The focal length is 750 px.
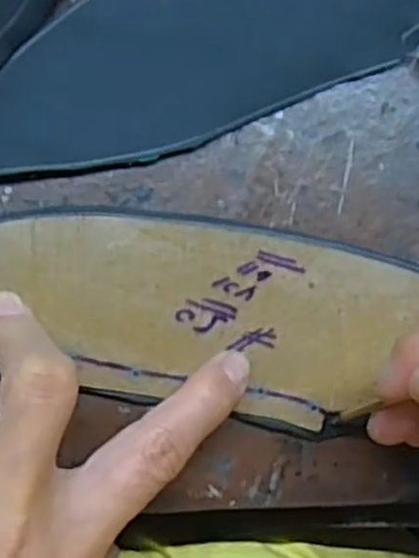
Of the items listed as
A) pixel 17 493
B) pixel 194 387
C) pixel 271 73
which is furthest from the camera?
pixel 271 73

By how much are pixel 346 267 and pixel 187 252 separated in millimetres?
56

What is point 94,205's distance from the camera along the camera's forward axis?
0.835 feet

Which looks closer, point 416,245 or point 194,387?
point 194,387

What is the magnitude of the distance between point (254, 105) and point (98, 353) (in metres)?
0.102

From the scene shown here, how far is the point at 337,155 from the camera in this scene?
0.878 ft

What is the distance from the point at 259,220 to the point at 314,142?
0.035 meters

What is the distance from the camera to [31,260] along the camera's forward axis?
0.809ft

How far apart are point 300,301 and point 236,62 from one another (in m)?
0.087

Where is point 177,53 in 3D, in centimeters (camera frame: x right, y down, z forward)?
(-1.1, -7.8, 25.6)

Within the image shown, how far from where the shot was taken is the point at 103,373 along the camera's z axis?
0.249 m

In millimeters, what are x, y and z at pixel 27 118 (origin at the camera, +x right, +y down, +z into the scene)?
(-59, -53, 246)

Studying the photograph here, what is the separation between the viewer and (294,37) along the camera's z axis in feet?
0.870

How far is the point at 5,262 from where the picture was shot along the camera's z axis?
0.246m

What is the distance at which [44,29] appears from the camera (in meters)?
0.247

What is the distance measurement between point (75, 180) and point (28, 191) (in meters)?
0.016

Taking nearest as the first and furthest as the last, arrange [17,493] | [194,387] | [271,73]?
[17,493] < [194,387] < [271,73]

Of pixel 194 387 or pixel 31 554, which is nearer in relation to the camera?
pixel 31 554

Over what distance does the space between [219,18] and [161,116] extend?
0.041 meters

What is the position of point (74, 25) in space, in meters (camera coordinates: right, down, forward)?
(-0.045, -0.084, 0.248)

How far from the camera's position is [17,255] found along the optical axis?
24.6 centimetres

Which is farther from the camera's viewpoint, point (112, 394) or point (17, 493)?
point (112, 394)

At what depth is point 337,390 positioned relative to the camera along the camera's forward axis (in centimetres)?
26.2
